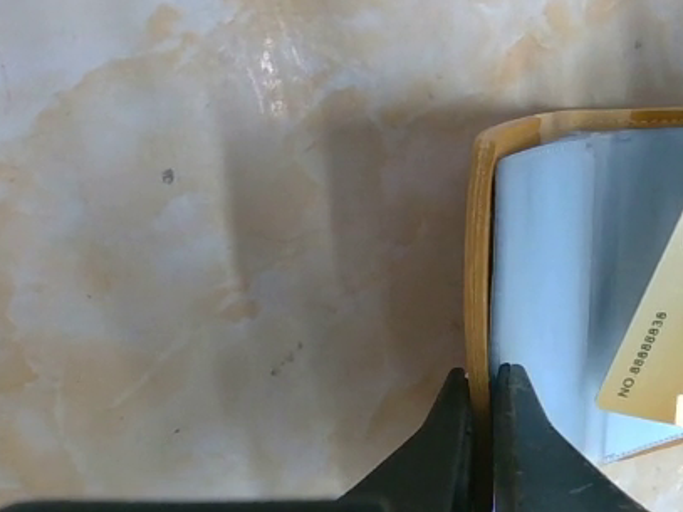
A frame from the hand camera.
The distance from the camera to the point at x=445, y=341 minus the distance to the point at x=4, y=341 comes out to 4.4cm.
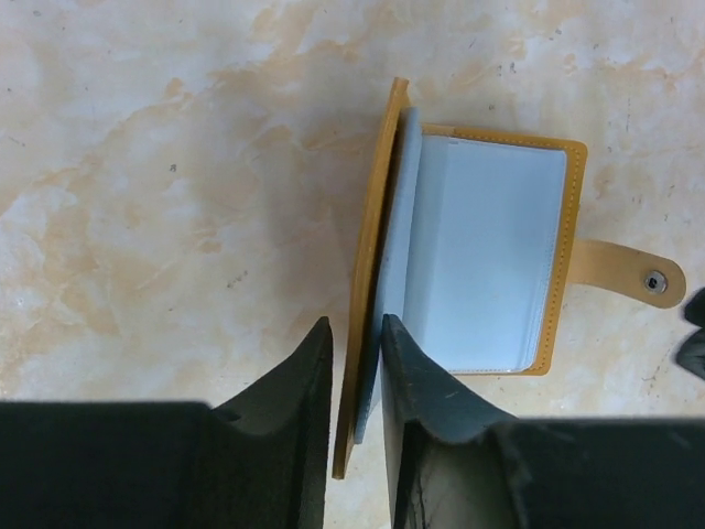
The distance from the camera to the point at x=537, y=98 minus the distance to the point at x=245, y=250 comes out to 3.1cm.
